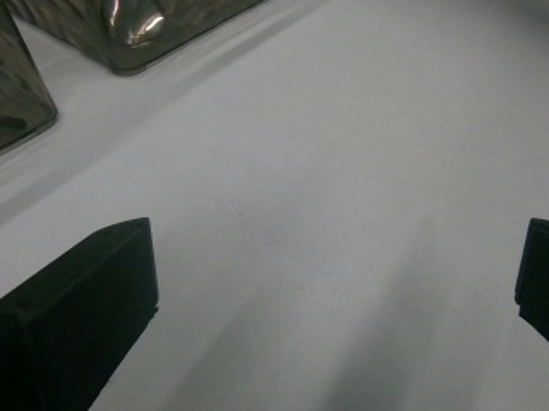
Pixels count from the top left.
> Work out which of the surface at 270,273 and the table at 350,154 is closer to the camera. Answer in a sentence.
I'd say the surface at 270,273.
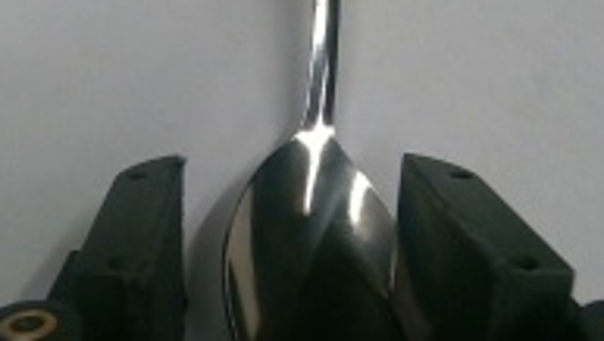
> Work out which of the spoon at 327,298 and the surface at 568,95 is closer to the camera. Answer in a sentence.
I'd say the spoon at 327,298.
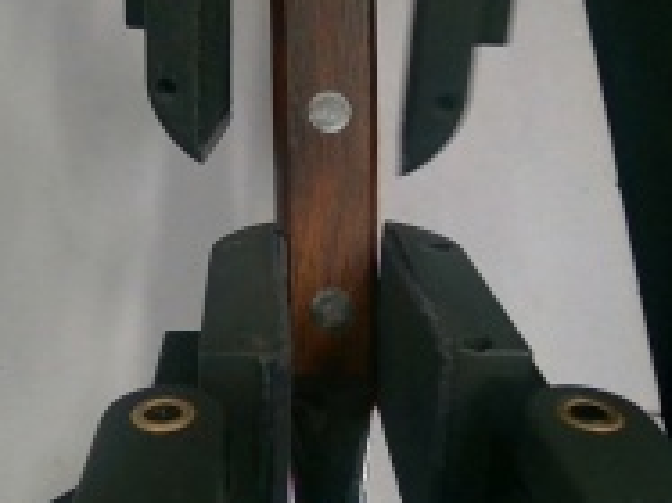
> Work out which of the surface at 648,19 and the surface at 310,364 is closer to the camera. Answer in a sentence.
I'd say the surface at 310,364.
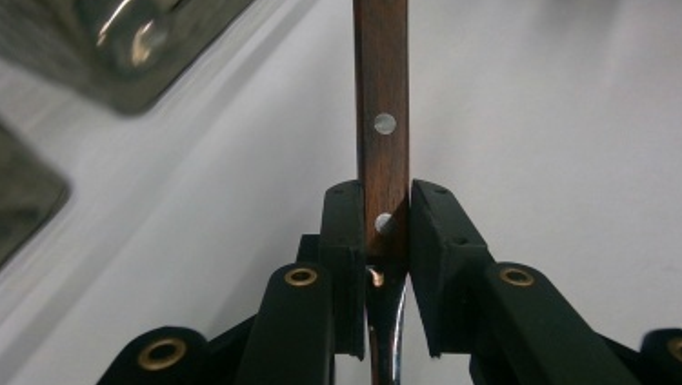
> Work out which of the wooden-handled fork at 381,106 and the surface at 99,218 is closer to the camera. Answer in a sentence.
I'd say the wooden-handled fork at 381,106.
